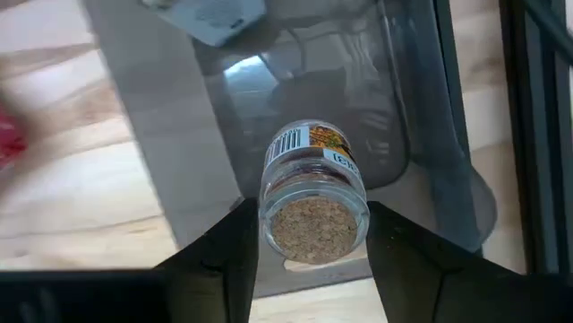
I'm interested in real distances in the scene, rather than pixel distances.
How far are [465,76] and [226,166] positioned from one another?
0.558 feet

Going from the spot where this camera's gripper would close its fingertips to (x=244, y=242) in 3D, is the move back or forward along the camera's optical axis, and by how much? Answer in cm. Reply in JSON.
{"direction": "back", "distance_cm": 3.3}

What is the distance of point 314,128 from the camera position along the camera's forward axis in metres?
0.12

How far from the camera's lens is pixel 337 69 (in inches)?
7.51

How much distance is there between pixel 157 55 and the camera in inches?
7.86

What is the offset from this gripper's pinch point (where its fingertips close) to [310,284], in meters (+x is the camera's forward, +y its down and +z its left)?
(0.121, 0.078, -0.008)

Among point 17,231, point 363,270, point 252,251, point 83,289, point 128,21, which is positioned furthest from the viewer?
point 17,231

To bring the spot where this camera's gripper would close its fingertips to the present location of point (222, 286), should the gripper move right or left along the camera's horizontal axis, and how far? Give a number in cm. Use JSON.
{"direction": "left", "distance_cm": 2.4}

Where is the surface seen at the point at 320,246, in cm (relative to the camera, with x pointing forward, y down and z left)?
(10.0, 2.8, -1.1)

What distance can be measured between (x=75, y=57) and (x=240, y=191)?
0.15 m

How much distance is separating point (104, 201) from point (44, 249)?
0.08 meters

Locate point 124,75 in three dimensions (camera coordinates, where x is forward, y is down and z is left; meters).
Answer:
(0.205, -0.062, 0.115)

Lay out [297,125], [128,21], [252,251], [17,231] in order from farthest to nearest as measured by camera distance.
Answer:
[17,231]
[128,21]
[297,125]
[252,251]

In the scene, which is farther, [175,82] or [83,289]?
[175,82]

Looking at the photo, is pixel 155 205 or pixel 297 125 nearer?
pixel 297 125

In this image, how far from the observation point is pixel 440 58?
0.530 feet

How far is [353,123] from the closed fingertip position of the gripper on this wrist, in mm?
105

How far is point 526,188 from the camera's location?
7.29 inches

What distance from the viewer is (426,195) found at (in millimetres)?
206

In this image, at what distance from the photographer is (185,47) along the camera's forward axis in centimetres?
19.7

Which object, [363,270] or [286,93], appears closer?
[286,93]

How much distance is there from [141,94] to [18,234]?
16.9 centimetres

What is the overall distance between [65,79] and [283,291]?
22.8 centimetres

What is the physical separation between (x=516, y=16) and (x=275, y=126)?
6.08 inches

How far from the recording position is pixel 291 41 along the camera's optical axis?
189 mm

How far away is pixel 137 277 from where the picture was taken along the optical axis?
0.04 metres

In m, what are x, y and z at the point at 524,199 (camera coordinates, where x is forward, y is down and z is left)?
(0.190, 0.024, -0.156)
